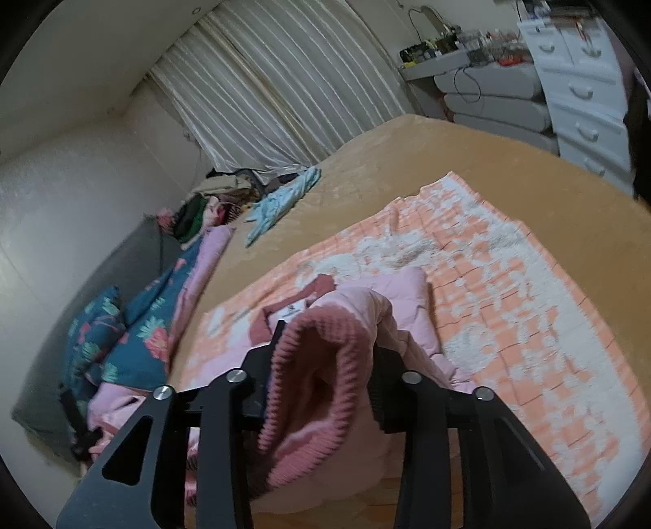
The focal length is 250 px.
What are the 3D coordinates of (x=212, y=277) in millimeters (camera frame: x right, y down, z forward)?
(-592, 56, 1238)

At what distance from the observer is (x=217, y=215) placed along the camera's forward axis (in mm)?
2000

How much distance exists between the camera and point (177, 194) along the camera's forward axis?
2665 mm

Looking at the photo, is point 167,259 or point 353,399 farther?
point 167,259

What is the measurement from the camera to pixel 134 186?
6.841ft

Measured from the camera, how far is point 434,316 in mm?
339

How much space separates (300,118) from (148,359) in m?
2.510

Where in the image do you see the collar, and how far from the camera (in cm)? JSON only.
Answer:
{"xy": [317, 285], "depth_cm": 52.4}

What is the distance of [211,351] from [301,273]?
15.02 inches

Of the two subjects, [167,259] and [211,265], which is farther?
[167,259]

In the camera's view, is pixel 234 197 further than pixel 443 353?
Yes

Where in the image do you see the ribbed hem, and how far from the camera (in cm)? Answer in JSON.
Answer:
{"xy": [317, 366], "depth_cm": 7.6}

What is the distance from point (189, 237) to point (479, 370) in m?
2.292

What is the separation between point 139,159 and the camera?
7.444 feet

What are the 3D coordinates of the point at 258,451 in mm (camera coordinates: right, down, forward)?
(-21, 59, 62)

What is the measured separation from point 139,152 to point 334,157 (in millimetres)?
2666

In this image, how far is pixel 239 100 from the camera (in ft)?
6.905

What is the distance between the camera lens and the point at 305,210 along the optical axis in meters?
1.025

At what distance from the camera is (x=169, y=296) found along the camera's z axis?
3.323ft
